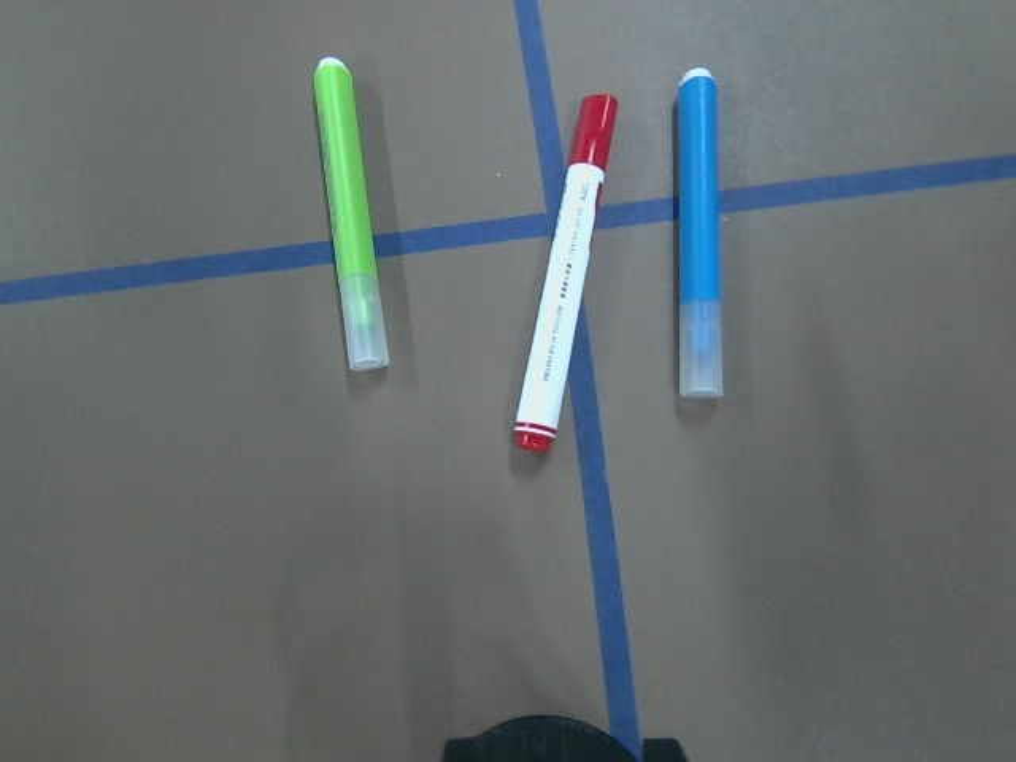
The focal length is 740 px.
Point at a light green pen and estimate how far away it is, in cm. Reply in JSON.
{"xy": [334, 80], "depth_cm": 30.3}
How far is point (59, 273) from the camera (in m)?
0.307
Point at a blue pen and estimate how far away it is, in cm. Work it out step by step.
Location: (700, 300)
Opposite edges: (679, 233), (717, 233)
Span in the image = 717 - 679 = 38 px
Real span ≈ 1.4 cm
Distance = focal length * real span / span in the image = 740 * 1.4 / 38 = 27.3 cm
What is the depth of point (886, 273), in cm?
28.3
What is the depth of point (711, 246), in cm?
27.8
